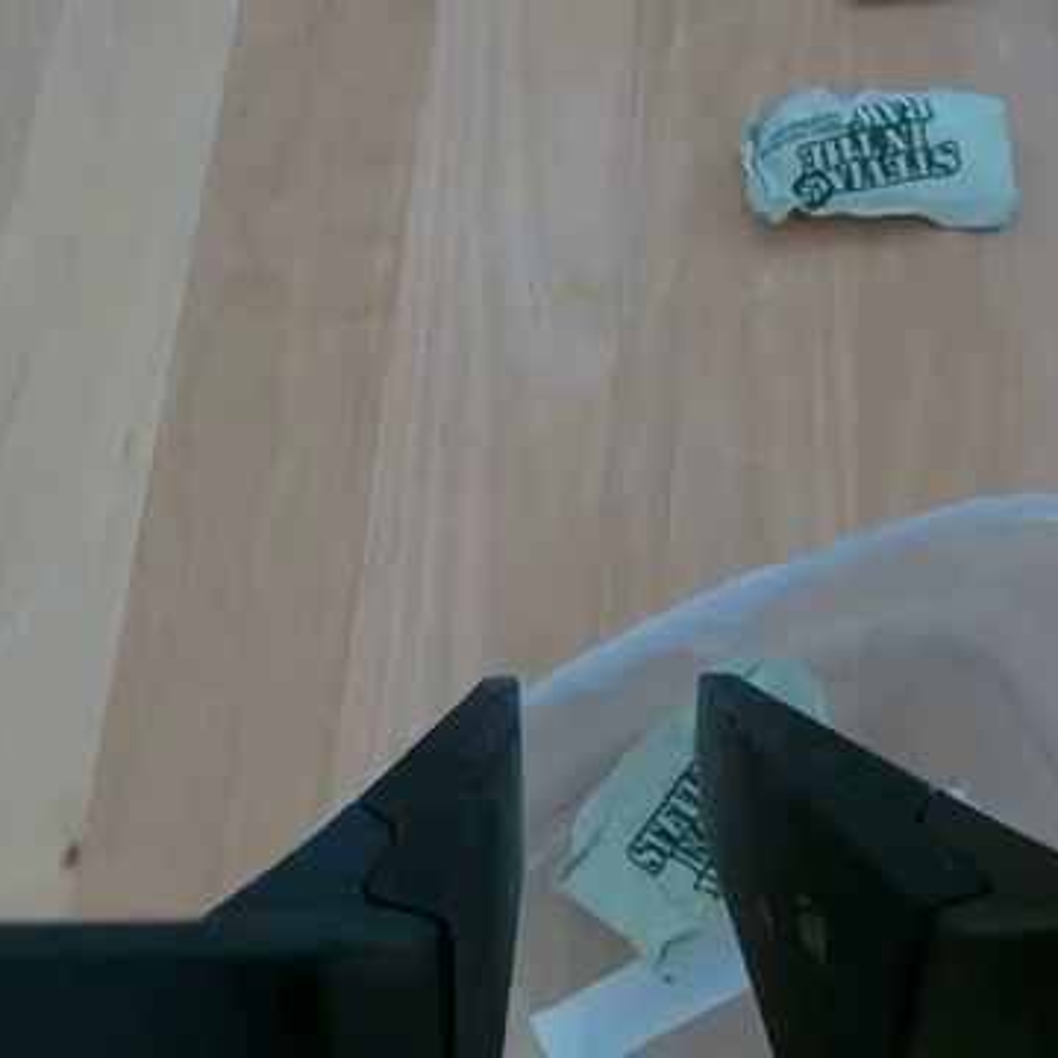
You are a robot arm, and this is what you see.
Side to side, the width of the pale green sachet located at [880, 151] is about 2.5 centimeters.
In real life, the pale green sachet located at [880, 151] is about 5.2 centimeters long.
